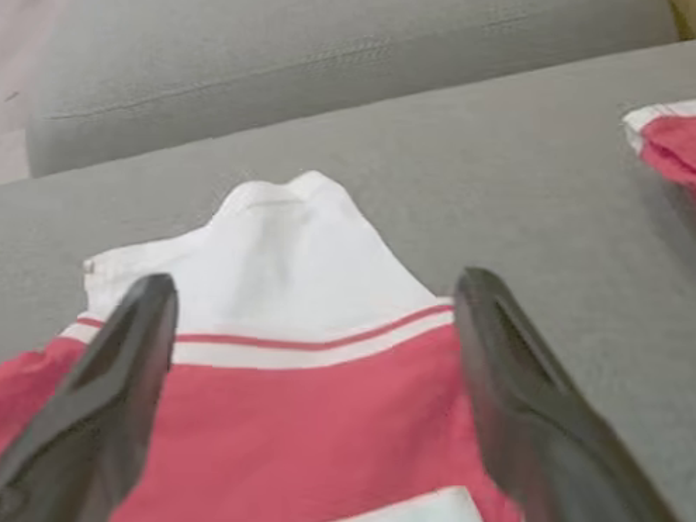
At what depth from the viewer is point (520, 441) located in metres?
0.081

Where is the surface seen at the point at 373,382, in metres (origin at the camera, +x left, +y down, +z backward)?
(-0.008, 0.042, -0.241)

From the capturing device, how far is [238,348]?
261 mm

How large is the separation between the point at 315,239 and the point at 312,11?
0.306 meters

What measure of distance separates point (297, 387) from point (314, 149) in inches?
6.57

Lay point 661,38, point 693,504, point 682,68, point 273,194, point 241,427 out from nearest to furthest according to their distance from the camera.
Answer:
point 693,504, point 241,427, point 273,194, point 682,68, point 661,38

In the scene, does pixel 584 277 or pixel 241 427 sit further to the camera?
pixel 584 277

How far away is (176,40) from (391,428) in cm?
44.2

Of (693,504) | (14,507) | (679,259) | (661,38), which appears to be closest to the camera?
(14,507)

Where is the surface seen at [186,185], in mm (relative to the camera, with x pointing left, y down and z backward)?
(89, -42, -376)

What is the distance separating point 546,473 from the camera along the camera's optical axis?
0.076 metres

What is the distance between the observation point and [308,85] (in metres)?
0.534

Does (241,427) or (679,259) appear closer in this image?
(241,427)

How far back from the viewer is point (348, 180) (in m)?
0.344

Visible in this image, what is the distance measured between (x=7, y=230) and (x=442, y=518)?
29.3cm

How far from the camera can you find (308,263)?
0.297m

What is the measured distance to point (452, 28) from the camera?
1.707 feet

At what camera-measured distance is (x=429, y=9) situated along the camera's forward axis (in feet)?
1.724

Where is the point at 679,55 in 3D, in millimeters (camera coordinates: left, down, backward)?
(-184, -115, -392)

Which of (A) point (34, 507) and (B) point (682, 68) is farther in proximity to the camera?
(B) point (682, 68)

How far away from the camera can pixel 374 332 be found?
10.19 inches

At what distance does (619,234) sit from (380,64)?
0.964 feet

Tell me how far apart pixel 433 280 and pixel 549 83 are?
0.555 feet
